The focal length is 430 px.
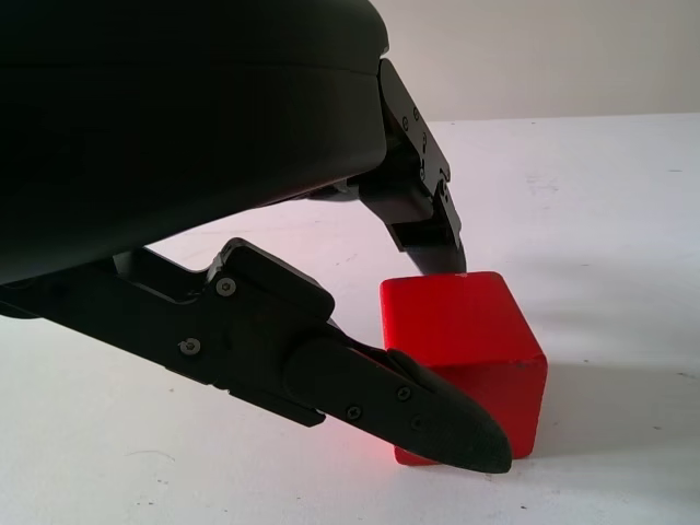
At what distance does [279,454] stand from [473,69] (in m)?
0.390

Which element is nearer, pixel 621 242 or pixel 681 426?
pixel 681 426

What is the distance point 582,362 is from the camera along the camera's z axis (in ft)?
0.567

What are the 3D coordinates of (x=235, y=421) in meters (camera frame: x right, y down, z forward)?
(-0.044, 0.063, 0.166)

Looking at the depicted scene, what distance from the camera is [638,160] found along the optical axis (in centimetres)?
32.5

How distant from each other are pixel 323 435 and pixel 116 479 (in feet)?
0.243

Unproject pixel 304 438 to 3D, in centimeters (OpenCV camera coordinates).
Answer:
(-1.7, 6.6, 15.7)

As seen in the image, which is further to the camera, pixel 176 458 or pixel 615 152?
pixel 615 152

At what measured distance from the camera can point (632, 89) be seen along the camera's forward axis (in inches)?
15.30

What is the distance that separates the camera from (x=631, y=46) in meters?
0.372

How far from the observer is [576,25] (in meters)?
0.374

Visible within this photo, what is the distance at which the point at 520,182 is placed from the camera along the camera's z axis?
12.64 inches

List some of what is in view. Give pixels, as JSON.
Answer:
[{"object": "red block", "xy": [464, 338]}]

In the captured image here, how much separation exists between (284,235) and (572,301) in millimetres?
175

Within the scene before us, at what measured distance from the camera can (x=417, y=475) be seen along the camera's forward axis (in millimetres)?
141

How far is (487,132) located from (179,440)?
368 mm

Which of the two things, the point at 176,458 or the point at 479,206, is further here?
the point at 479,206

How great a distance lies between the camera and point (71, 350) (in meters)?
0.211
